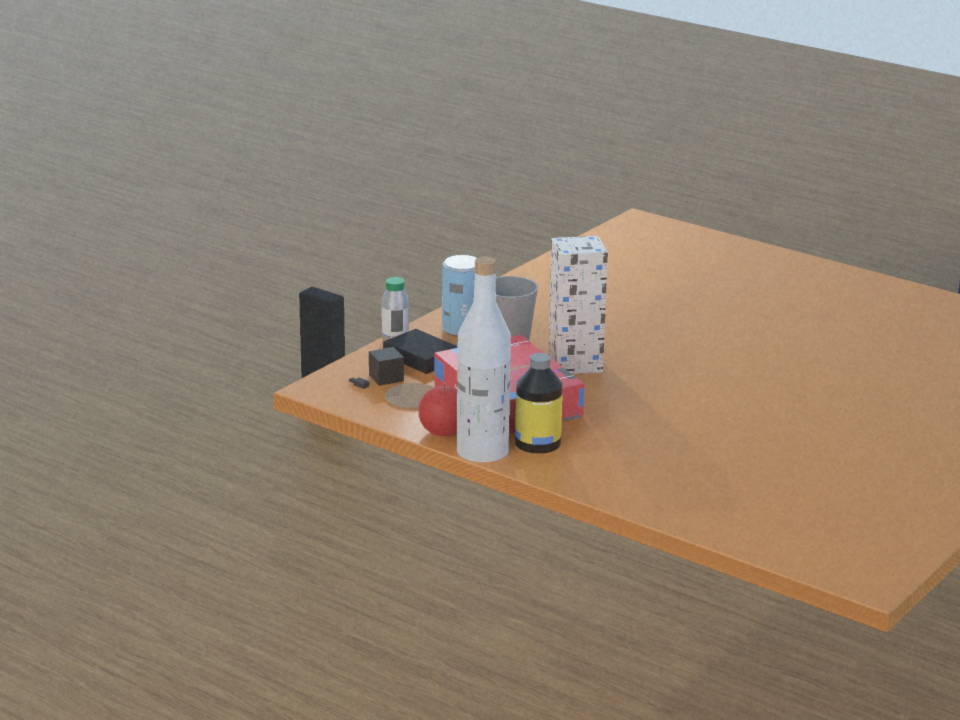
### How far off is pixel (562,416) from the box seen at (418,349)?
That's roughly 30 centimetres.

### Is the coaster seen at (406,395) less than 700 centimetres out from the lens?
Yes

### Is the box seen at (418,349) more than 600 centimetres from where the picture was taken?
No

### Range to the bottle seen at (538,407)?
297 centimetres.

